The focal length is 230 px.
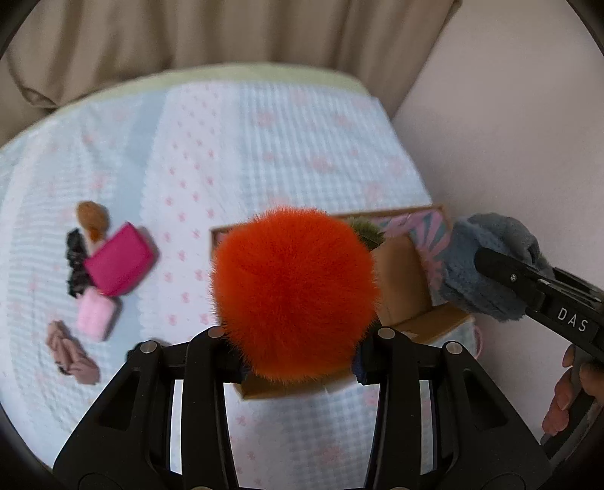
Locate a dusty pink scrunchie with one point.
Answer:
(72,351)

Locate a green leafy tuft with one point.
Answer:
(366, 232)

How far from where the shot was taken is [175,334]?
0.273 m

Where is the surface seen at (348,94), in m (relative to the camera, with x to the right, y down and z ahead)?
(0.132, -0.389, 0.554)

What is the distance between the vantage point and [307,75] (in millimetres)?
573

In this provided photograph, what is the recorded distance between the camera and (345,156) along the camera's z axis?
45.9 centimetres

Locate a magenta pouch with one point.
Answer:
(119,264)

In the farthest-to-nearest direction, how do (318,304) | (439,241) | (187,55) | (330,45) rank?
(330,45) > (187,55) > (439,241) > (318,304)

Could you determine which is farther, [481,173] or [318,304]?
[481,173]

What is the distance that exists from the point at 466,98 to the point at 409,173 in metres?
0.310

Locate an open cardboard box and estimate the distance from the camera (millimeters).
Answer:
(400,287), 350 millimeters

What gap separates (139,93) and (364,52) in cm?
68.9

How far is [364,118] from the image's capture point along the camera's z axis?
523mm

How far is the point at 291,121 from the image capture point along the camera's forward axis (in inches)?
18.33

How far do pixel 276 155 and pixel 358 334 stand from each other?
0.401m

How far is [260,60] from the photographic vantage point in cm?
57.2

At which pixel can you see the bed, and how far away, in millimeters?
[283, 151], 432 millimeters

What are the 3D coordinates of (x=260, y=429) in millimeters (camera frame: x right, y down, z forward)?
(-57, 271, 231)

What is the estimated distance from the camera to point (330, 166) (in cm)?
44.2

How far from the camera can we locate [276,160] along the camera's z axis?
420mm

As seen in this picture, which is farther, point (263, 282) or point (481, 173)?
point (481, 173)

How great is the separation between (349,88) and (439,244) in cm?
52.7
